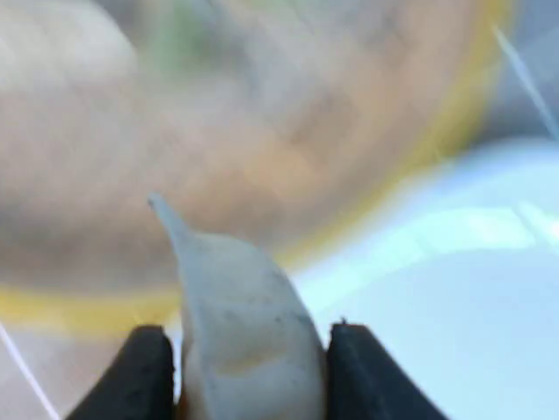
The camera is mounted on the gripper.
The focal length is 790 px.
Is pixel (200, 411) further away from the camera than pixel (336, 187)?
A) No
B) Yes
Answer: A
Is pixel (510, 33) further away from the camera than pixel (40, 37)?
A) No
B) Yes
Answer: B
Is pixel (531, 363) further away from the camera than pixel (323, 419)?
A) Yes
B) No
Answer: A
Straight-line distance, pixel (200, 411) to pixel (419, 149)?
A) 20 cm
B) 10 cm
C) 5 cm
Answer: A
